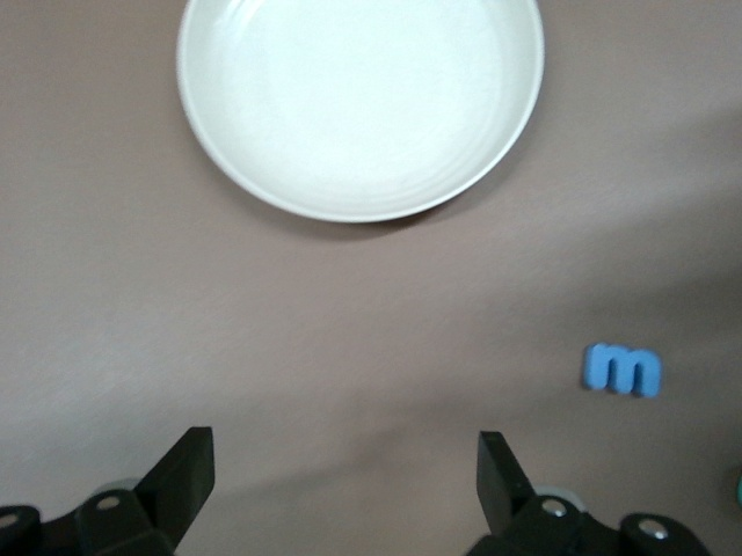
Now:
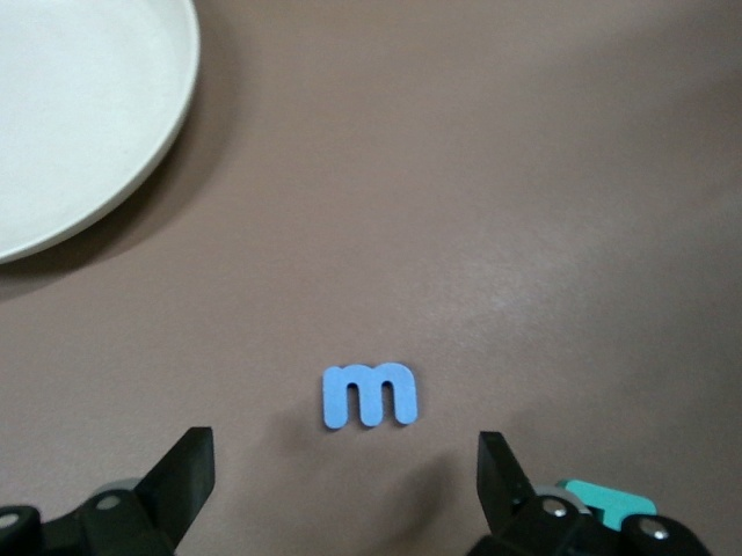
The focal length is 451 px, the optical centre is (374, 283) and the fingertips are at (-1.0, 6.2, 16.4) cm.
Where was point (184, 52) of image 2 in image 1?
[515, 56]
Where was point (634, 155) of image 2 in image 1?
out of view
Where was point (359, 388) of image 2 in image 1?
[618, 363]
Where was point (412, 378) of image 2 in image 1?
[658, 365]
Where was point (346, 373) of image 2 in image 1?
[610, 350]
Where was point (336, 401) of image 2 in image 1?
[602, 369]
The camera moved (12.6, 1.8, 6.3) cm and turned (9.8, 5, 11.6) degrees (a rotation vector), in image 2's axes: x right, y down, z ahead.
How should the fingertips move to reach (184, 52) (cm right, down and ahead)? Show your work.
Same point in image 1: (515, 56)
Lens distortion: small
Without the rotation = (515, 56) rotated by (-9.8, -5, -11.6) degrees = (428, 131)
Parallax in x = 428 − 184 = 244 px
Pixels from centre = 428 − 374 = 54 px
Depth = (focal length × move right − pixels from centre × move ahead) / parallax = (451 × 12.6 − 54 × 6.3) / 244 = (5682.6 − 340.2) / 244 = 5342.4 / 244 = 21.9 cm
Right of the camera = (x − centre x) × depth / focal length = (184 − 374) × 21.9 / 451 = -9.2 cm
Down from the camera = (y − centre y) × depth / focal length = (52 − 283) × 21.9 / 451 = -11.2 cm
From the fingertips = (right, down, depth) − fingertips = (-9.2, -11.2, 21.9) − (-1.0, 6.2, 16.4) = (-8.2, -17.4, 5.5) cm
Between the fingers? no
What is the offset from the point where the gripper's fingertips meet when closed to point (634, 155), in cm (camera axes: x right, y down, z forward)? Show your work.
Same point in image 1: out of view, so can't triangulate
Depth ≈ 21.9 cm
Right of the camera ≈ 12.8 cm
Down from the camera ≈ -6.3 cm
From the fingertips = (right, down, depth) − fingertips = (12.8, -6.3, 21.9) − (-1.0, 6.2, 16.4) = (13.8, -12.5, 5.5) cm
Between the fingers? no
